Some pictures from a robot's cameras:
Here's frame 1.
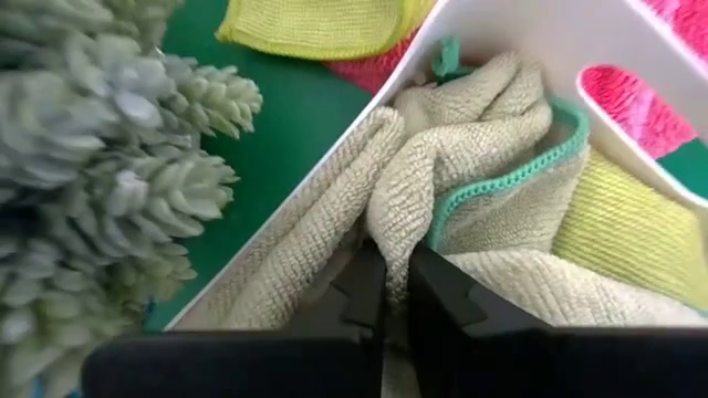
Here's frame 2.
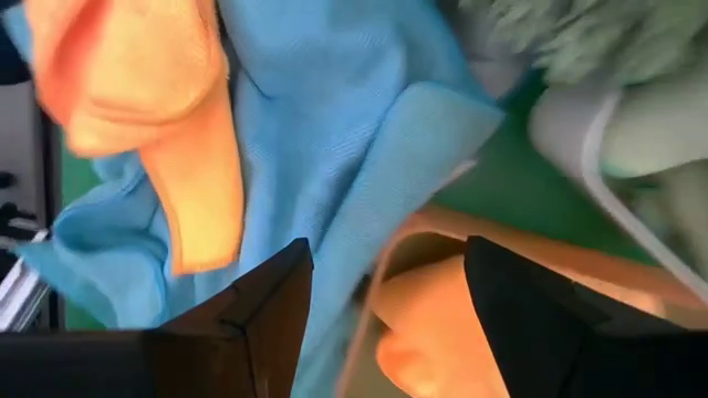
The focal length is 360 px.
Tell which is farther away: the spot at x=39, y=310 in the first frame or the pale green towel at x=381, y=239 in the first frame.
The pale green towel at x=381, y=239 in the first frame
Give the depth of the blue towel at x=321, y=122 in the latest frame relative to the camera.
0.178m
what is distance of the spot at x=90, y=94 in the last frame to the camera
0.161m
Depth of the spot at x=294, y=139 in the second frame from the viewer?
0.182m
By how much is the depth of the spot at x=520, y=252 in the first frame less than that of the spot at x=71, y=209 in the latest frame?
0.106m
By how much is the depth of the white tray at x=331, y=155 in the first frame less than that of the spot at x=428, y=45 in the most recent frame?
0.065m
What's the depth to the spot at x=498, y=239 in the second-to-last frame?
0.106m
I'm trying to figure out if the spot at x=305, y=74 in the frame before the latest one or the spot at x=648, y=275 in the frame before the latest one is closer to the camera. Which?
The spot at x=648, y=275 in the frame before the latest one
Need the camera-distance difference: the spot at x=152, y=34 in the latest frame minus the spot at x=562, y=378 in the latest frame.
0.082m
